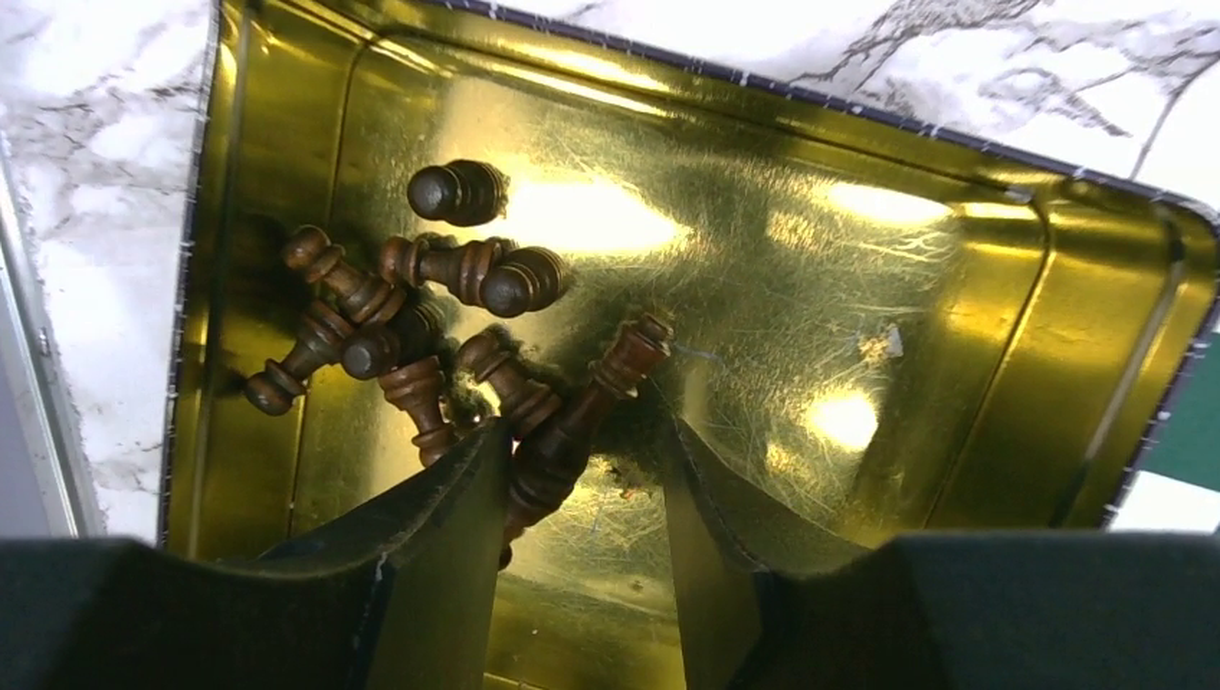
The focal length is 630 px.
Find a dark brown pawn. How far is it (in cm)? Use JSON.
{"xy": [276, 384], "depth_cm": 14.2}
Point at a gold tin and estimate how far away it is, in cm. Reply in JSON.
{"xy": [934, 293], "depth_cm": 14.8}
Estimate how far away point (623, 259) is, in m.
0.155
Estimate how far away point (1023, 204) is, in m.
0.137
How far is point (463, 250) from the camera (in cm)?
14.4
